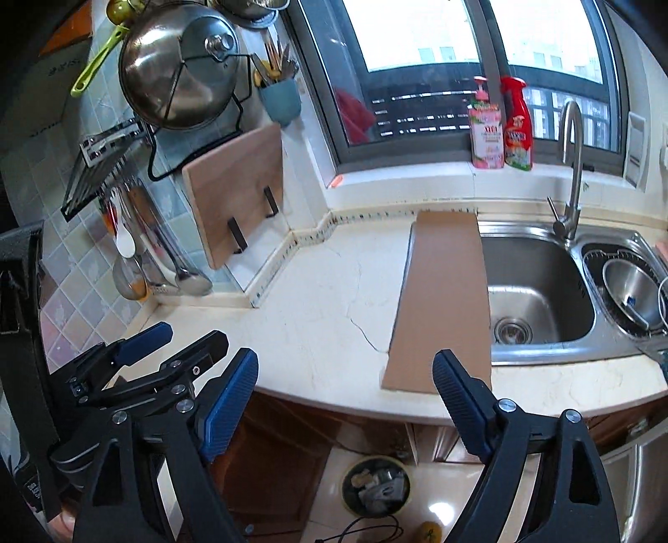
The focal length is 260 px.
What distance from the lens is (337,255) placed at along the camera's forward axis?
0.754 metres

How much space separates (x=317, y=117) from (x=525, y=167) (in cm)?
73.7

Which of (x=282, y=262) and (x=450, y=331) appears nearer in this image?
(x=450, y=331)

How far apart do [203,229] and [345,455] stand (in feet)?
3.742

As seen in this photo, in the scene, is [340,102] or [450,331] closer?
[450,331]

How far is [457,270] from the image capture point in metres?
0.566

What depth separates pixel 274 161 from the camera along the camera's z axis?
63.4 centimetres

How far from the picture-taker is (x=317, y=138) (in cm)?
79.2

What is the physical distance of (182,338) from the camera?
701 mm

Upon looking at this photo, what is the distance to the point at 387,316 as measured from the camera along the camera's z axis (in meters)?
0.539

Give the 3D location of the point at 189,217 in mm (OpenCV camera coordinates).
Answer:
(-347, -159, 508)

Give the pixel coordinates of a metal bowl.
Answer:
(630,293)

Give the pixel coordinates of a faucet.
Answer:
(576, 177)

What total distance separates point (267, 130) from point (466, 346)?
658mm

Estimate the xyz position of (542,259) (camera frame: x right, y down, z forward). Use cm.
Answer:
(63.0, -8.4, 61.9)

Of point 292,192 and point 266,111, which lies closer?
point 266,111

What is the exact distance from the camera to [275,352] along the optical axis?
0.557 m

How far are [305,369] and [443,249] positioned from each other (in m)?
0.451

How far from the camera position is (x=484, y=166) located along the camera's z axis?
67.8 centimetres
